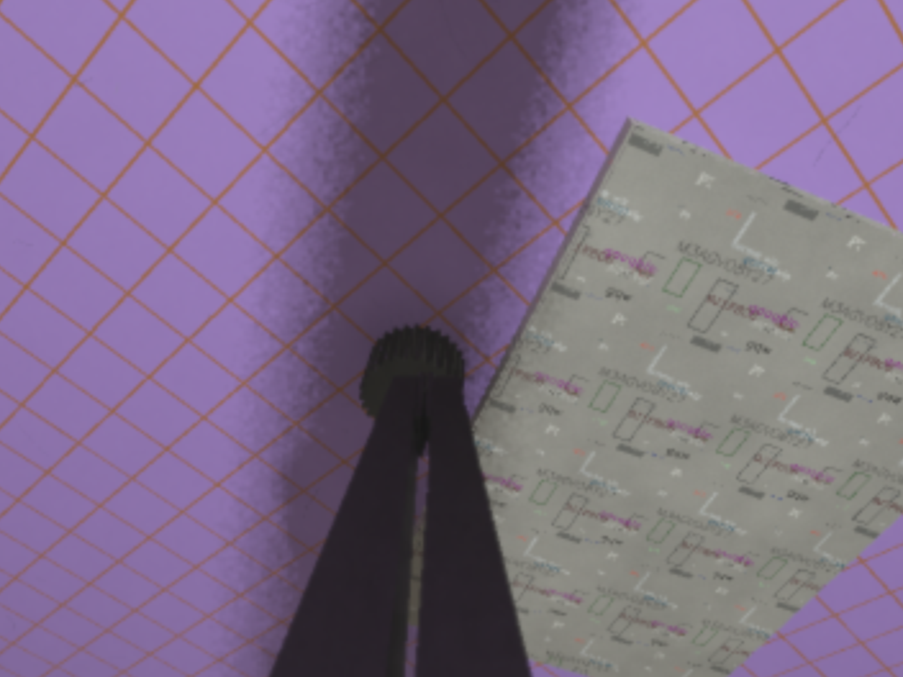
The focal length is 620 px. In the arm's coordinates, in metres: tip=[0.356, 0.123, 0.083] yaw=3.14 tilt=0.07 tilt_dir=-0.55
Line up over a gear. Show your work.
Gear: pixel (404, 360)
Spot straight below the gripper: (444, 291)
Gap right in the image: about -0.012 m
Gap up in the image: about -0.015 m
Image right, in the arm's axes = (cos(yaw), sin(yaw)) = (cos(3.14), sin(3.14)) = (-1.000, 0.002)
Image up, in the arm's axes = (-sin(yaw), cos(yaw)) = (-0.002, -1.000)
Move = gap right * image right + gap up * image up = -0.012 * (-1.000, 0.002) + (-0.015) * (-0.002, -1.000) = (0.012, 0.015) m
Goal = tip + move = (0.356, 0.123) + (0.012, 0.015) = (0.368, 0.138) m
Distance to move = sqrt(0.012^2 + 0.015^2) = 0.019 m
Lined up before the move (within 0.02 m)? 0.019 < 0.02, so yes
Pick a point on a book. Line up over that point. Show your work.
Book: pixel (729, 409)
Spot straight below the gripper: (444, 291)
Gap right in the image: about 0.101 m
Gap up in the image: about -0.040 m
Image right, in the arm's axes = (cos(yaw), sin(yaw)) = (cos(3.14), sin(3.14)) = (-1.000, 0.002)
Image up, in the arm's axes = (-sin(yaw), cos(yaw)) = (-0.002, -1.000)
Move = gap right * image right + gap up * image up = 0.101 * (-1.000, 0.002) + (-0.040) * (-0.002, -1.000) = (-0.101, 0.040) m
Goal = tip + move = (0.356, 0.123) + (-0.101, 0.040) = (0.255, 0.163) m
Distance to move = sqrt((-0.101)^2 + 0.040^2) = 0.109 m
Lined up before the move (within 0.02 m)? 0.109 >= 0.02, so no
